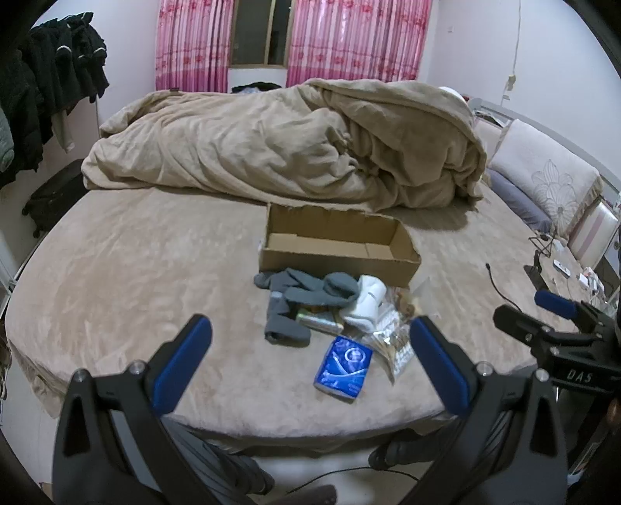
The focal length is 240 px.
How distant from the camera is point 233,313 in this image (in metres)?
0.314

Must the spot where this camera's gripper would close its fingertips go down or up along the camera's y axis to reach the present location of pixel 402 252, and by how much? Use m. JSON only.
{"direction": "up", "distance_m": 0.033}

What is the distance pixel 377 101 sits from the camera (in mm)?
416

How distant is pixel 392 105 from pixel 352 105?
100mm

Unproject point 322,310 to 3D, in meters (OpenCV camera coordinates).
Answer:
(0.018, 0.079, 0.311)

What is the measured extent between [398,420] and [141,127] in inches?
34.48

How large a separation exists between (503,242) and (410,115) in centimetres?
54.2

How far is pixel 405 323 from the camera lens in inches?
13.26

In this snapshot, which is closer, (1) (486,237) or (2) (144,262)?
(2) (144,262)

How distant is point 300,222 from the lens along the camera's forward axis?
434 mm

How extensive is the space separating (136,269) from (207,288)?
0.149 m

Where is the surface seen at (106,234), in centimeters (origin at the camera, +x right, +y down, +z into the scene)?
(-44.4, -3.8, 38.3)

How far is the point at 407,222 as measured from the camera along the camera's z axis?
0.574m

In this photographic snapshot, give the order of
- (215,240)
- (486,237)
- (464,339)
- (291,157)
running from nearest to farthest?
(464,339)
(215,240)
(291,157)
(486,237)

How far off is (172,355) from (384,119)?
20.17 inches

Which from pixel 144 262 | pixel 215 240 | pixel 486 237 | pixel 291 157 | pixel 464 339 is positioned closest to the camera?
pixel 464 339

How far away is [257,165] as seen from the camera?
492mm

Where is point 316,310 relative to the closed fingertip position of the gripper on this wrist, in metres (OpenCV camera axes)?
(0.010, 0.043, 0.179)

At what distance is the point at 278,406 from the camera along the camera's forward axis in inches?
9.37

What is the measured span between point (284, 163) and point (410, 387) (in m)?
0.479

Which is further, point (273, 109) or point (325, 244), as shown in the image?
point (273, 109)

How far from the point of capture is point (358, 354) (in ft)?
0.925

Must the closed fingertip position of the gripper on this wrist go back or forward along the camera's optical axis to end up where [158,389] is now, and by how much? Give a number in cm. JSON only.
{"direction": "back", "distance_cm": 7.2}

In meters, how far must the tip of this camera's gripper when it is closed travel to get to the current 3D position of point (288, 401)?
0.186

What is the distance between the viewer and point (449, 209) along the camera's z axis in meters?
0.685

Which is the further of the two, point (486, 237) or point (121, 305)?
point (486, 237)

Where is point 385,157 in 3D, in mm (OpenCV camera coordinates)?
(181, -222, 511)
